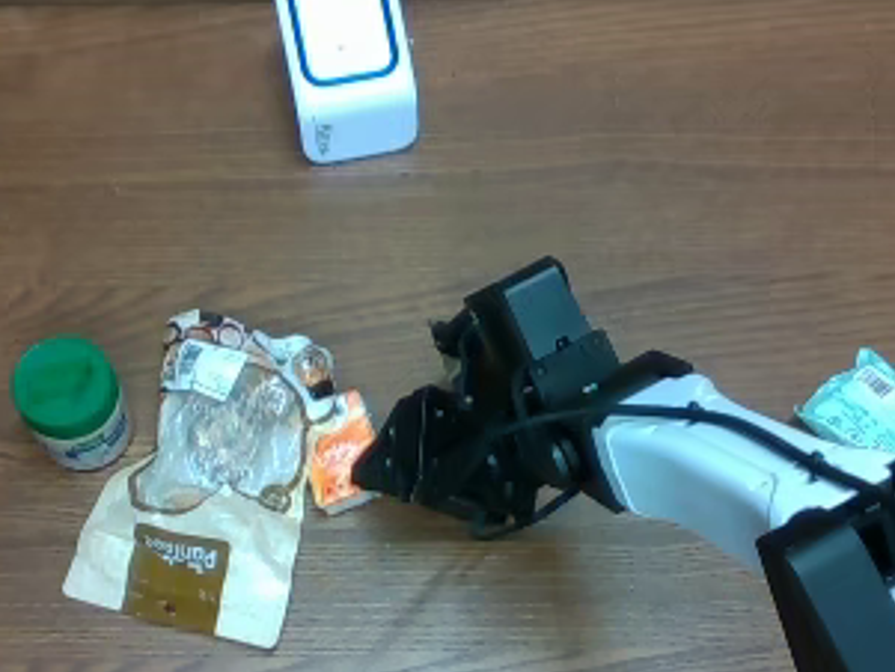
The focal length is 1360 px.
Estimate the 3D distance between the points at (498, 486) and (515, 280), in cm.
14.0
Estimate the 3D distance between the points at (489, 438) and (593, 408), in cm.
13.6
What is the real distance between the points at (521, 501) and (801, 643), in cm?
36.5
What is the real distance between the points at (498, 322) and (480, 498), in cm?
12.9
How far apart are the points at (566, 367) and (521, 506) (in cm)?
14.6
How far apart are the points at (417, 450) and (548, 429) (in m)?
0.13
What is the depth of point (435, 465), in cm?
83.3
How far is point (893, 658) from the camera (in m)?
0.49
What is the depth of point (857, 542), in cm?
49.8
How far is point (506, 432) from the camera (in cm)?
80.4
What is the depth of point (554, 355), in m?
0.75
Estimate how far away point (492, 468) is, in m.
0.82
